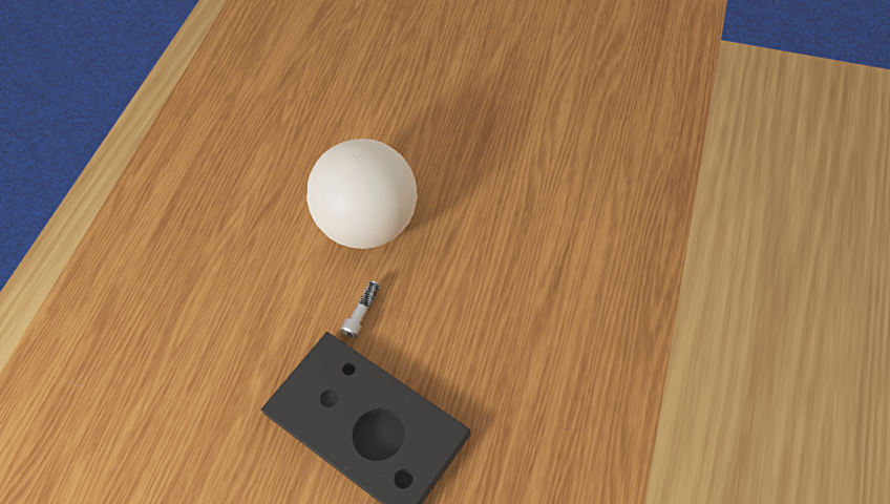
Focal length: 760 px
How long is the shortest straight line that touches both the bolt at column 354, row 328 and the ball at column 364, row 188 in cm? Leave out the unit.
2.0
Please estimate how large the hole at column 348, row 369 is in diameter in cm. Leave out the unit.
0.8
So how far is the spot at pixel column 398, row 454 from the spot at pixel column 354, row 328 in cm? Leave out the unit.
7.9
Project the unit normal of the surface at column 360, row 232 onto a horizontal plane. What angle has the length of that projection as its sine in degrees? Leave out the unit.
78
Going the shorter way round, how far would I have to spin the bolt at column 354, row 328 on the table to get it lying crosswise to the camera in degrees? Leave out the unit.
66
